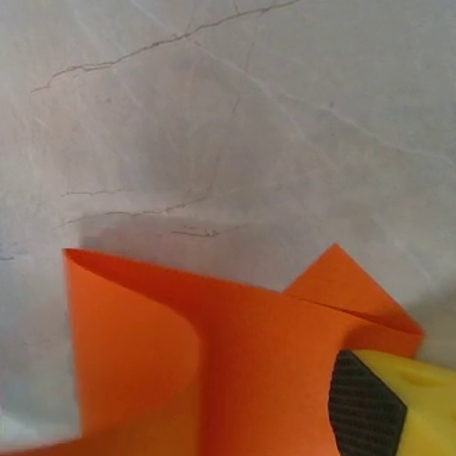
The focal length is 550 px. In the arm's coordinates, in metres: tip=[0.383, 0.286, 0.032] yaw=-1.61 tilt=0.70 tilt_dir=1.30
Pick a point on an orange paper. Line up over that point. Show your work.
Orange paper: pixel (204, 373)
Going straight down, the gripper lands at: (214, 337)
Offset right in the image ~ -0.002 m
Offset up in the image ~ -0.009 m
Image right, in the arm's axes = (cos(yaw), sin(yaw)) = (cos(-1.61), sin(-1.61)) = (-0.039, -0.999)
Image up, in the arm's axes = (-sin(yaw), cos(yaw)) = (0.999, -0.039)
Move = offset right * image right + offset up * image up = -0.002 * (-0.039, -0.999) + (-0.009) * (0.999, -0.039) = (-0.009, 0.002) m
Target = tip + move = (0.383, 0.286) + (-0.009, 0.002) = (0.374, 0.288) m
Length of the move = sqrt((-0.009)**2 + 0.002**2) = 0.009 m
Lined up before moving (within 0.02 m)? 0.009 < 0.02, so yes
